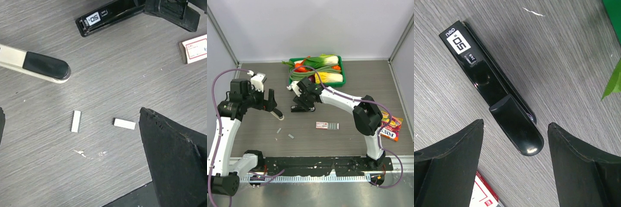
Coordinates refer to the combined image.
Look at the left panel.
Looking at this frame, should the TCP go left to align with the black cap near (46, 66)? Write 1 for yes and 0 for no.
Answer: 1
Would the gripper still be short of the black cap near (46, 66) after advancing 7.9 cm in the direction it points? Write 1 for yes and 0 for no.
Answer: 1
